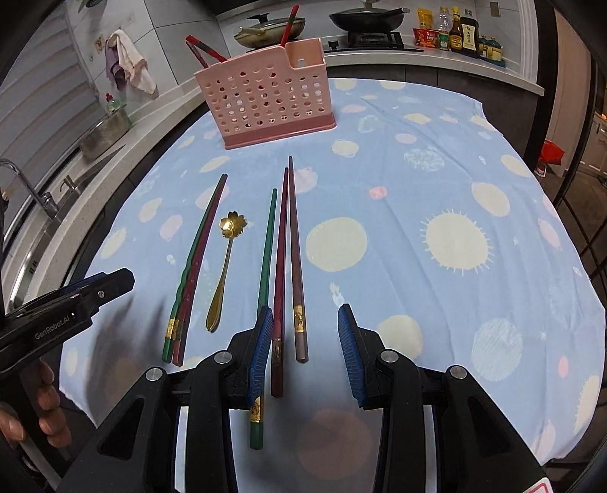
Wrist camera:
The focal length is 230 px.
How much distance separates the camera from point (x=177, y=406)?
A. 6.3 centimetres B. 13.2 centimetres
A.
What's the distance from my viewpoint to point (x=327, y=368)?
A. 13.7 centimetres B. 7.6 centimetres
A.
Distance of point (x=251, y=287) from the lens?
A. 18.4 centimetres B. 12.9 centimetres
A.
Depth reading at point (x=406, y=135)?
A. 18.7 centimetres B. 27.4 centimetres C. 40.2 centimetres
B.
